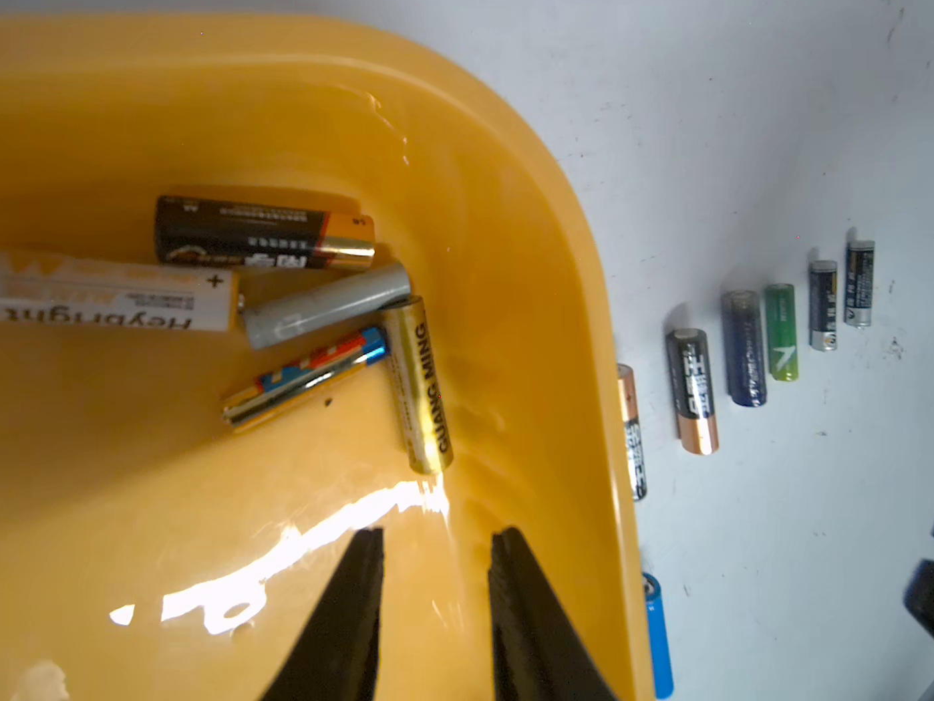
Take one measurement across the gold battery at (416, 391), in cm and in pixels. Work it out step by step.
Actual size ≈ 5.0 cm
Opposite edges: (399, 301), (433, 474)
Size in the image = √((433 - 399)² + (474 - 301)²) = 176 px
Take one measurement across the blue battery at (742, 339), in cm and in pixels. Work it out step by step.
Actual size ≈ 4.9 cm
Opposite edges: (739, 290), (748, 406)
Size in the image = √((748 - 739)² + (406 - 290)²) = 116 px
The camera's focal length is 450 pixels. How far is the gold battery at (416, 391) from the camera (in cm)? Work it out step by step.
Depth = focal length × actual size / size in the image = 450 × 5.0 / 176 = 12.8 cm
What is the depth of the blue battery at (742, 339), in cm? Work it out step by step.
Depth = focal length × actual size / size in the image = 450 × 4.9 / 116 = 19.0 cm
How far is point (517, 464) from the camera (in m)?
0.12
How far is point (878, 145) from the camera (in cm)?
24.1
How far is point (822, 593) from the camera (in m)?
0.26
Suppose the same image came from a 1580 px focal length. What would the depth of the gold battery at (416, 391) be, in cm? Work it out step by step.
Depth = focal length × actual size / size in the image = 1580 × 5.0 / 176 = 44.9 cm
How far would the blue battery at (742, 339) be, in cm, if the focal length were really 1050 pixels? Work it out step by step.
Depth = focal length × actual size / size in the image = 1050 × 4.9 / 116 = 44.4 cm
